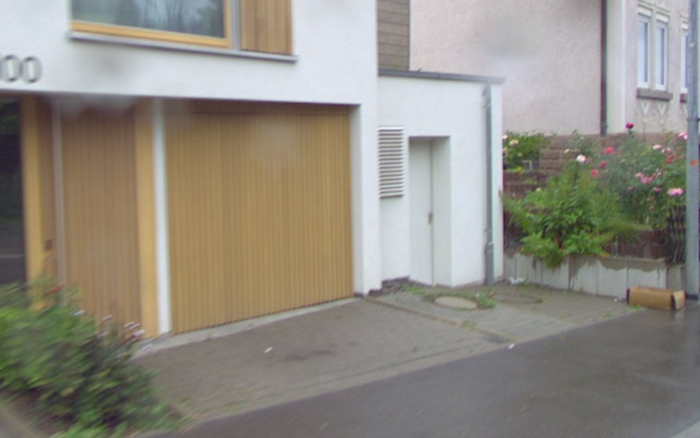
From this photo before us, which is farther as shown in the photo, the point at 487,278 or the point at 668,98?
the point at 668,98

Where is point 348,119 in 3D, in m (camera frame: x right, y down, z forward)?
(-0.03, -1.15, 9.27)

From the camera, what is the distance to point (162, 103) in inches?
282

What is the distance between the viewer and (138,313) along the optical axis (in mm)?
7015

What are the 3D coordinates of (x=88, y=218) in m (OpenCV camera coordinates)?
(-2.38, 0.00, 6.60)

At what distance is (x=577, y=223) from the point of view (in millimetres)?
12449

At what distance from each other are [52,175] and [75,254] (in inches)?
28.5

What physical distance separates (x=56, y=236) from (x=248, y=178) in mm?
2341

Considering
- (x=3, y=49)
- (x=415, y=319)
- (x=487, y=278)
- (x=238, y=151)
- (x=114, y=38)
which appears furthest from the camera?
(x=487, y=278)

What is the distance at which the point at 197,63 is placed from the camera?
274 inches

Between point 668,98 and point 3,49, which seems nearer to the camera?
point 3,49

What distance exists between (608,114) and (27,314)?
12.5m

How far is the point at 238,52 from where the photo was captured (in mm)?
7321

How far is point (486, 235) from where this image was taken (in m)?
12.1

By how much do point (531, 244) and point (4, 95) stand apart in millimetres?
9052

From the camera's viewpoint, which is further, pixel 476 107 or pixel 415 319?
pixel 476 107

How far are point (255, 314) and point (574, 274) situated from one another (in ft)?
19.0

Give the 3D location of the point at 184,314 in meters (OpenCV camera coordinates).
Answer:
(-1.66, 0.92, 7.45)

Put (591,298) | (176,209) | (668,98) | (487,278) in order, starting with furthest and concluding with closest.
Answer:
(668,98) > (487,278) > (591,298) > (176,209)

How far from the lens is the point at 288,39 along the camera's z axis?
8.05m

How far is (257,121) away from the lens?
26.7ft

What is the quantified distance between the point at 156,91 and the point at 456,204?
5994mm

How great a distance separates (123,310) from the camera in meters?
6.88
